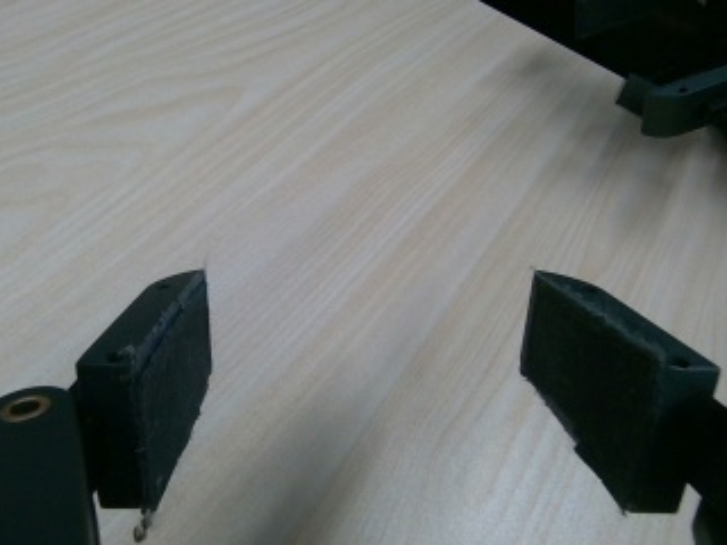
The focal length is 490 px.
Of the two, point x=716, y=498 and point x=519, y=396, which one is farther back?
point x=519, y=396
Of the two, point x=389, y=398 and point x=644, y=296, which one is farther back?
point x=644, y=296
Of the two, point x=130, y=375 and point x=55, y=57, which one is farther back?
point x=55, y=57
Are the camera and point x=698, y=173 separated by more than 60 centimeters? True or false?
false
